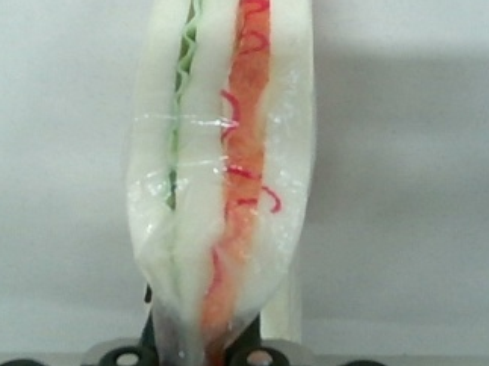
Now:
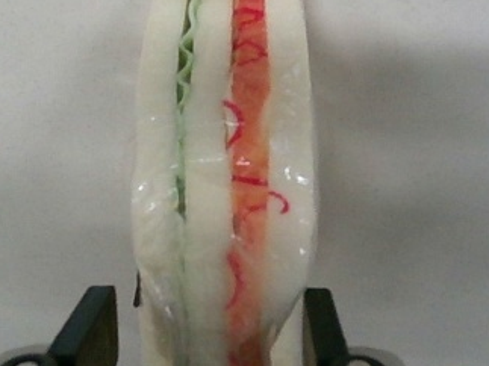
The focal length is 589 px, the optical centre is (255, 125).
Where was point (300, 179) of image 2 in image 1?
moved
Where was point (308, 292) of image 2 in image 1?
on the gripper
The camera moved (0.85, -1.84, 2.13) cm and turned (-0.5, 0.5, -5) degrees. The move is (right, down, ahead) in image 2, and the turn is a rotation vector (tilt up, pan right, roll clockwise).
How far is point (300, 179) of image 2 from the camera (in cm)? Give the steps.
Match in image 1: it moved, so can't triangulate
Depth by eye ≈ 14.8 cm
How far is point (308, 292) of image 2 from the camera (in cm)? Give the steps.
Match in image 1: it moves with the camera, so can't triangulate
Depth by eye ≈ 14.9 cm
